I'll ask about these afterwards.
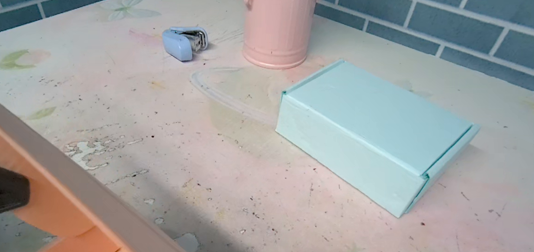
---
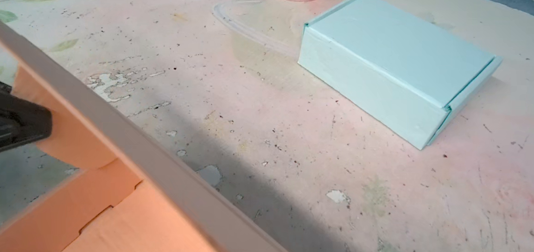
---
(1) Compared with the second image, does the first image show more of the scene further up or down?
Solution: up
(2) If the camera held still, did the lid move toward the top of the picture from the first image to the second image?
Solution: yes
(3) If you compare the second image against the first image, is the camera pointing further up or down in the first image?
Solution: up
